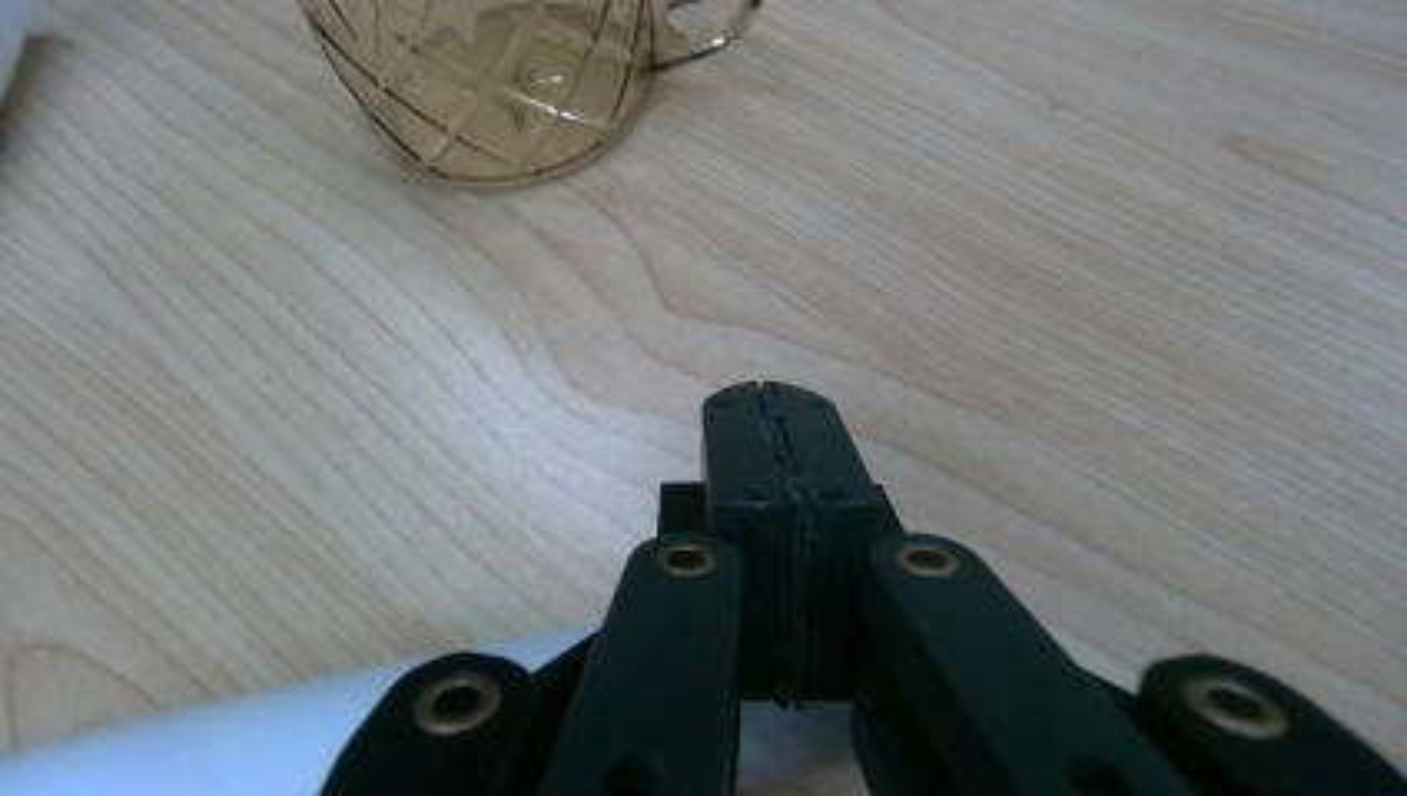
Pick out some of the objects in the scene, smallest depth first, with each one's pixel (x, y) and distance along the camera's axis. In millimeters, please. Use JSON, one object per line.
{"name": "white cylindrical object", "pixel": [280, 741], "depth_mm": 109}
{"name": "amber glass cup", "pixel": [466, 91], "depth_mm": 143}

